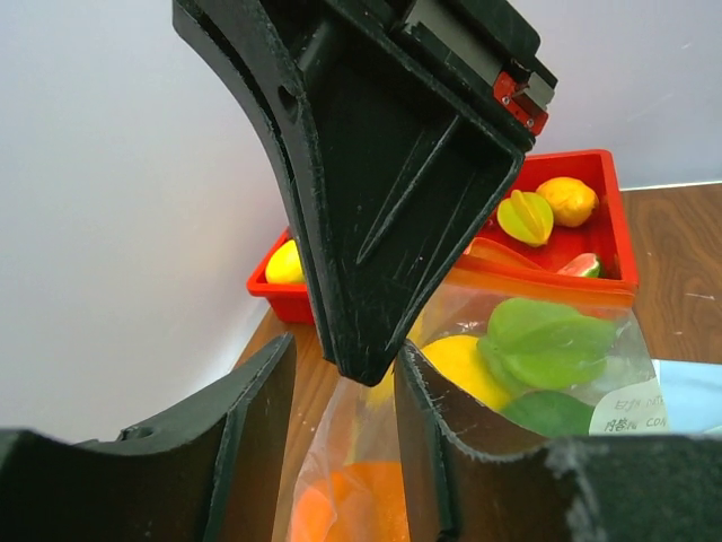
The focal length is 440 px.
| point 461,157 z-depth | 12.9 centimetres |
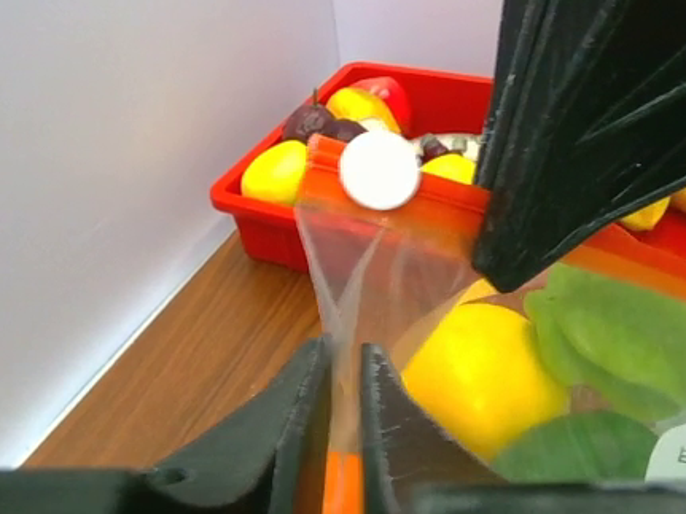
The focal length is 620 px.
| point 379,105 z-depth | 59.9 centimetres |
